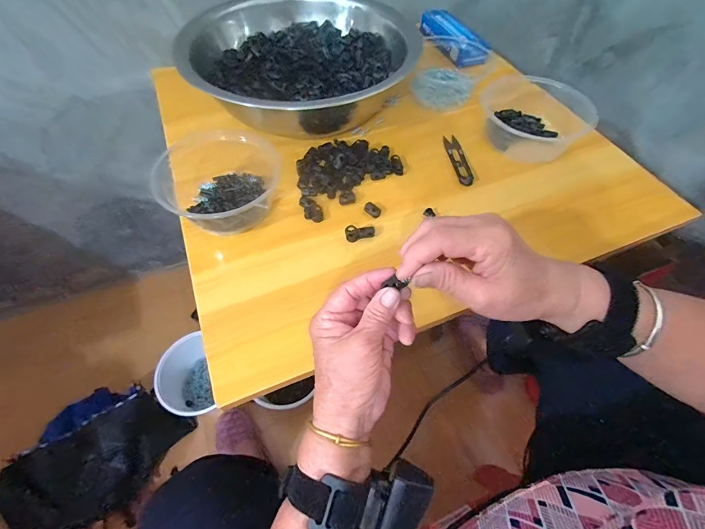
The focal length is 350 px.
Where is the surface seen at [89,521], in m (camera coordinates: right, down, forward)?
(-0.480, 0.470, 0.640)

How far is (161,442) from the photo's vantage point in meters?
0.72

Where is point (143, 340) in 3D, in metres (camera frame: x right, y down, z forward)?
(-0.576, 0.210, 0.966)

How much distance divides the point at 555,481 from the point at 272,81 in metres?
0.61

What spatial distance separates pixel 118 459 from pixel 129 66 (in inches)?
27.95

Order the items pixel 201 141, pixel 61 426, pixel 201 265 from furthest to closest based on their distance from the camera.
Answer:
pixel 61 426, pixel 201 141, pixel 201 265

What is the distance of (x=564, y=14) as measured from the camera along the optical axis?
2.508ft

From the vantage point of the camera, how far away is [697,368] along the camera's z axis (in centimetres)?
24.7

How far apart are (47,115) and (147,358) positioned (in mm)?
625

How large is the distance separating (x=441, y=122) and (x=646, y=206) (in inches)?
11.38

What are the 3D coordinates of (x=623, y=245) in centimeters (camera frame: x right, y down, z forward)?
(33.1, -2.3, 42.8)

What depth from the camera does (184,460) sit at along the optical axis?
731mm

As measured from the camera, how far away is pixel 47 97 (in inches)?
22.83

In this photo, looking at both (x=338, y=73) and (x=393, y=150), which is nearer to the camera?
(x=393, y=150)

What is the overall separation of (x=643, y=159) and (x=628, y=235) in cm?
54.1

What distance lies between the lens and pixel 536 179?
19.23 inches

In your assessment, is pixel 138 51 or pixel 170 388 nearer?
pixel 138 51

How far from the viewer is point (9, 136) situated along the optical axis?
0.60m

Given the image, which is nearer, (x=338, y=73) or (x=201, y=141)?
(x=201, y=141)

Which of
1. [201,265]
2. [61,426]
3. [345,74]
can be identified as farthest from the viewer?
[61,426]

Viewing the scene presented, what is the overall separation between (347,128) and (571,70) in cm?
69.9

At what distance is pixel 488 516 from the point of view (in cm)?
27.7

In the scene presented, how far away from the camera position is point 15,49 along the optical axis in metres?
0.52
